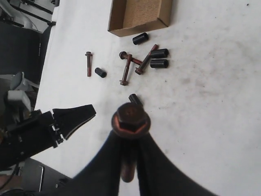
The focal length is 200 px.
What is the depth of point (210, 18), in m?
0.359
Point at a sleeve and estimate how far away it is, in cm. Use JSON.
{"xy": [100, 72], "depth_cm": 51.6}
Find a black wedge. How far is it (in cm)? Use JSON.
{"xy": [75, 117], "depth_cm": 36.6}
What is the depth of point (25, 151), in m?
0.321
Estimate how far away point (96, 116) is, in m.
0.518
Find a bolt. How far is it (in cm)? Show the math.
Pixel: (130, 120)
Endpoints: (120, 105), (139, 137)
Size in the image = √((139 − 120)² + (137 − 105)²) = 37 px
Real size ≈ 1.9 cm
Depth = focal length × real size / size in the image = 200 × 1.9 / 37 = 10.3 cm
